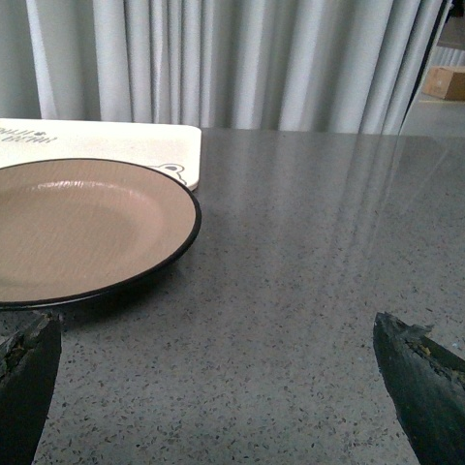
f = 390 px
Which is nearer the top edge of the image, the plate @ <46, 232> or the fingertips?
the plate @ <46, 232>
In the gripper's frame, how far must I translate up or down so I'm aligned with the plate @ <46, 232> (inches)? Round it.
down by 4
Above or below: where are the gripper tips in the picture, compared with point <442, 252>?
below
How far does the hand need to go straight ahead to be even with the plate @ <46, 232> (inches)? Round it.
8
